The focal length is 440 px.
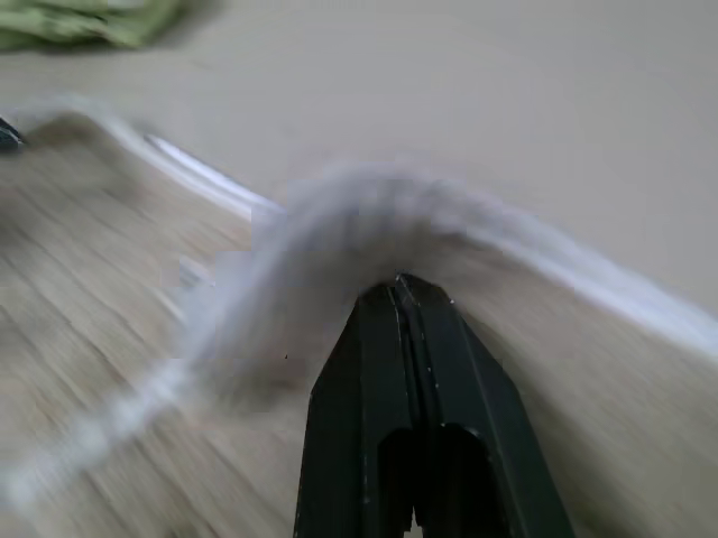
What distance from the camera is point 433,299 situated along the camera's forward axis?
81 millimetres

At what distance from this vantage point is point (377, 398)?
6.1 cm

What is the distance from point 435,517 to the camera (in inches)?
2.48

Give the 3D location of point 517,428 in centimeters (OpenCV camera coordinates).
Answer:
(2.2, 2.2, 6.0)

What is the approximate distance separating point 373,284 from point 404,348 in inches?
0.86

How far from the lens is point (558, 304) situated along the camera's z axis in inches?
4.29

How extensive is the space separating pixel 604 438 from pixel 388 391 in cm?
6.0

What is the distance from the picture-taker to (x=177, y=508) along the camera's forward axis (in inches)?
4.00

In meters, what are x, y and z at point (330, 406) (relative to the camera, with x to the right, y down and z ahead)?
(-0.003, 0.020, 0.064)

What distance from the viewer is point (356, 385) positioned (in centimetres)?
6.5

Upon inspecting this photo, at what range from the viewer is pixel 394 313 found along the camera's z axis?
7.8 centimetres

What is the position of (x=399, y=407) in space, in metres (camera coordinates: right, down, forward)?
(0.006, 0.019, 0.060)

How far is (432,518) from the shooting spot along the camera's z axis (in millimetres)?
63

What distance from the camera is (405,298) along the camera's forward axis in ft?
0.273
